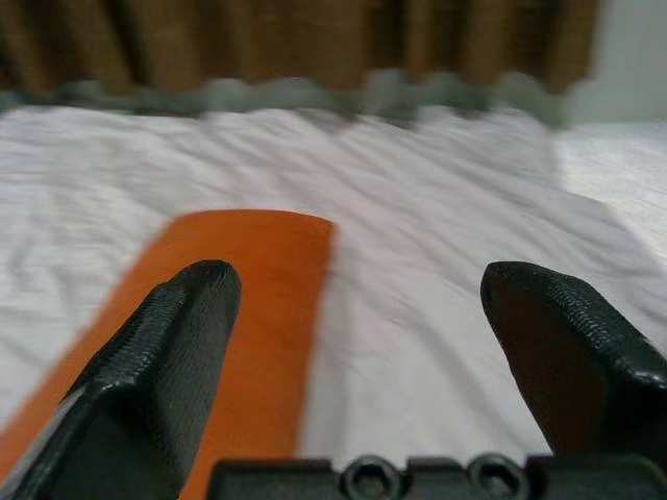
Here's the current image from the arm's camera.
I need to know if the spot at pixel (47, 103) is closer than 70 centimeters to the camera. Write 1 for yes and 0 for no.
0
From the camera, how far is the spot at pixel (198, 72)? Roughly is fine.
about 89 centimeters
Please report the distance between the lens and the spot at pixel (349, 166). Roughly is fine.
about 76 centimeters
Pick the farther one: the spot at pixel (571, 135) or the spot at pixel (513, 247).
the spot at pixel (571, 135)
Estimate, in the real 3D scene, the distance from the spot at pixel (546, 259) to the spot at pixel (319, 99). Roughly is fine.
about 61 centimeters
